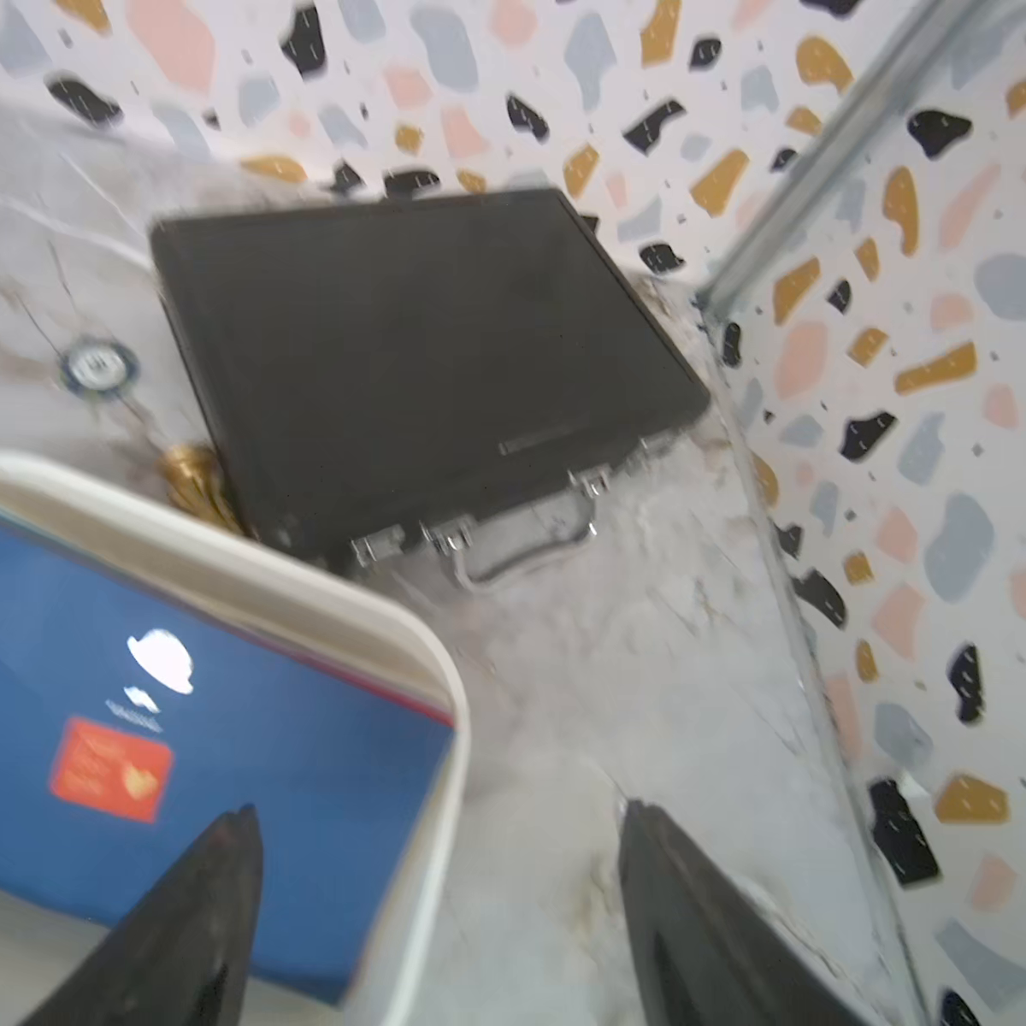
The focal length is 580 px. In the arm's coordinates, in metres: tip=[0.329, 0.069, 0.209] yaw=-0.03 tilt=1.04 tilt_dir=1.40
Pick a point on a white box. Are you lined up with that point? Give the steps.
White box: pixel (438, 686)
Spot straight below the gripper: (349, 868)
Gap right in the picture ≈ 0.031 m
Gap up in the picture ≈ 0.062 m
Picture right, in the arm's axes = (cos(yaw), sin(yaw)) = (cos(-0.03), sin(-0.03)) = (1.000, -0.030)
Picture up, in the arm's axes = (-sin(yaw), cos(yaw)) = (0.030, 1.000)
Move = gap right · picture right + gap up · picture up = 0.031 · (1.000, -0.030) + 0.062 · (0.030, 1.000) = (0.033, 0.061) m
Goal = tip + move = (0.329, 0.069) + (0.033, 0.061) = (0.362, 0.130) m
Distance to move = √(0.033² + 0.061²) = 0.069 m
Lined up (within 0.02 m)? 0.069 ≥ 0.02, so no
